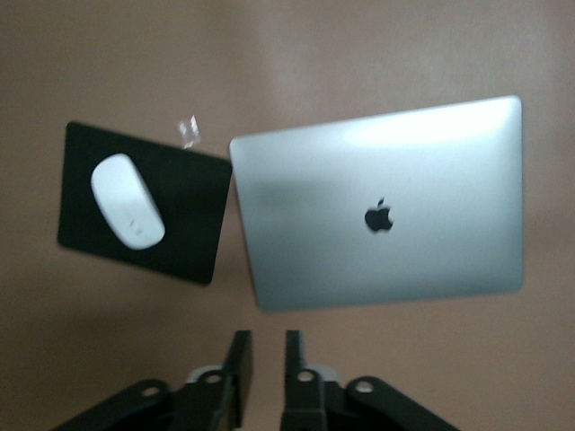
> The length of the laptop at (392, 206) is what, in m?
Roughly 0.302 m at its longest.
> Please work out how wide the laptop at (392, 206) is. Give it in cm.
Best guess: 20.9 cm.
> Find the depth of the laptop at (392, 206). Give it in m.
Close to 0.381 m.
